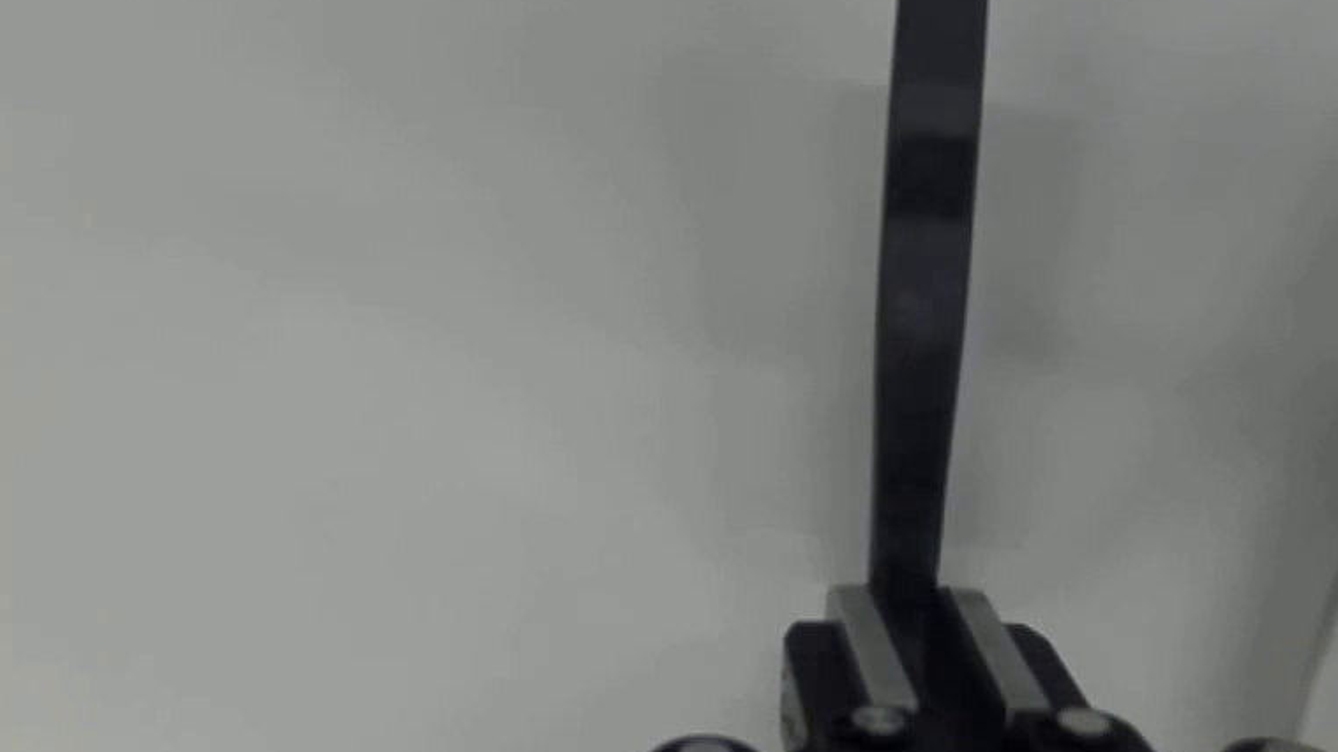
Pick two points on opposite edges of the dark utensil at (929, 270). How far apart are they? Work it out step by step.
True span ~ 1.1 cm
Edges: (878, 267), (970, 273)
Span in the image = sqrt((970 - 878)**2 + (273 - 267)**2) = 92 px
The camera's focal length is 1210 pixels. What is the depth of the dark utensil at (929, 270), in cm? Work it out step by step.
Distance from the camera = focal length * true span / span in the image = 1210 * 1.1 / 92 = 14.5 cm
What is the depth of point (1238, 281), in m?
0.171
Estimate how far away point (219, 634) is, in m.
0.192
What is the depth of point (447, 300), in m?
0.180
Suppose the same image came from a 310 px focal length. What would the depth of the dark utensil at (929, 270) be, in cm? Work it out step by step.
Distance from the camera = focal length * true span / span in the image = 310 * 1.1 / 92 = 3.7 cm
